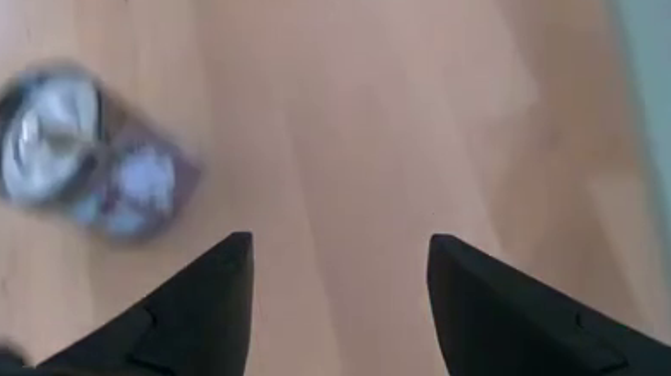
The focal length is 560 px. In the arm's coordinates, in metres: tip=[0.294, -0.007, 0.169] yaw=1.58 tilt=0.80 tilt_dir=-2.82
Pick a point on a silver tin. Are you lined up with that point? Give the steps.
Silver tin: at (78, 160)
Spot straight below the gripper: (429, 339)
Error right in the picture ≈ -0.146 m
Error up in the picture ≈ 0.075 m
Picture right, in the arm's axes = (cos(yaw), sin(yaw)) = (cos(1.58), sin(1.58)) = (-0.009, 1.000)
Picture up, in the arm's axes = (-sin(yaw), cos(yaw)) = (-1.000, -0.009)
Move = error right * picture right + error up * picture up = -0.146 * (-0.009, 1.000) + 0.075 * (-1.000, -0.009) = (-0.074, -0.147) m
Target = tip + move = (0.294, -0.007) + (-0.074, -0.147) = (0.220, -0.154) m
Length of the move = sqrt((-0.074)^2 + (-0.147)^2) = 0.165 m
Lined up (within 0.02 m)? 0.165 >= 0.02, so no
